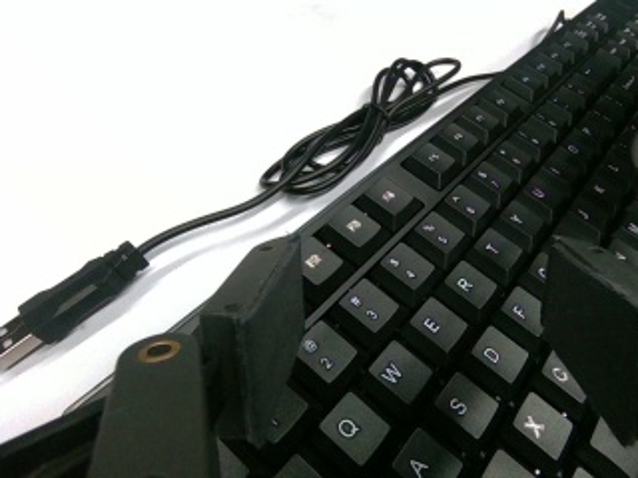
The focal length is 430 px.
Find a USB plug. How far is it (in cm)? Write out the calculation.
Position in the image: (68, 303)
Endpoints: (51, 289), (76, 325)
Span in the image = √((76 − 51)² + (325 − 289)²) = 44 px
Physical span ≈ 1.3 cm
Depth = focal length × physical span ÷ span in the image = 430 × 1.3 ÷ 44 = 12.7 cm
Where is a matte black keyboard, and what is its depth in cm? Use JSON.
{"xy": [435, 393], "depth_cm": 12.0}
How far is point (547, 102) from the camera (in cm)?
21.0
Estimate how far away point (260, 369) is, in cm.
7.1
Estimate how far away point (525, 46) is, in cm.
27.6
